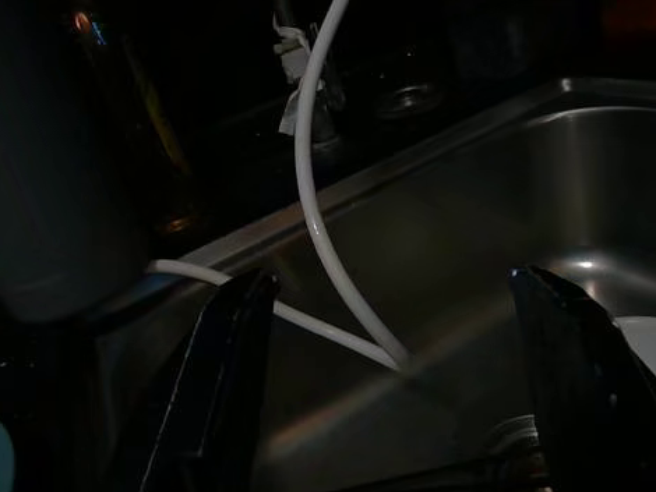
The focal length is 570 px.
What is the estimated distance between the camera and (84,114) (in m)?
0.371

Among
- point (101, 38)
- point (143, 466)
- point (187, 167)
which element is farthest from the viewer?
point (187, 167)

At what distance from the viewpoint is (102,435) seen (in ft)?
1.042

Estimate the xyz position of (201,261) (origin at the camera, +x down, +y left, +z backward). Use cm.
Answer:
(1.2, 9.5, -43.6)

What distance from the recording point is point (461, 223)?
0.516 metres

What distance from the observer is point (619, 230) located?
0.537 metres

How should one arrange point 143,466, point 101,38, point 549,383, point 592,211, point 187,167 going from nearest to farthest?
point 143,466, point 549,383, point 101,38, point 187,167, point 592,211

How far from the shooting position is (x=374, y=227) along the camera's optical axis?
0.481m

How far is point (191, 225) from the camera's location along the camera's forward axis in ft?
1.487

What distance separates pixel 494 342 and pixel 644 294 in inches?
5.74

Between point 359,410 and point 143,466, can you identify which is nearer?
point 143,466

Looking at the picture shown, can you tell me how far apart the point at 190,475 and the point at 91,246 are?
33.6cm

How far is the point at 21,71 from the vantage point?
0.329 meters

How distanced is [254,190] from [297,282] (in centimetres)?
9.0

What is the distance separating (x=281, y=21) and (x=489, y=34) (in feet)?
0.702

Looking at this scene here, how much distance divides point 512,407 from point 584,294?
42.9cm

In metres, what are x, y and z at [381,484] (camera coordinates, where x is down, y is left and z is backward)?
(0.186, -0.043, -0.450)

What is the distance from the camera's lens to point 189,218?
1.490 feet

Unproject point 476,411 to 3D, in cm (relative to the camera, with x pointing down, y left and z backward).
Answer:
(14.1, -12.7, -48.4)

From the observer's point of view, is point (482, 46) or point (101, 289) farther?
point (482, 46)

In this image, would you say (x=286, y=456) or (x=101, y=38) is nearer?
(x=101, y=38)

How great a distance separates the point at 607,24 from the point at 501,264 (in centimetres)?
26.0

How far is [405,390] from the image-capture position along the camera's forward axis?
51.6 centimetres
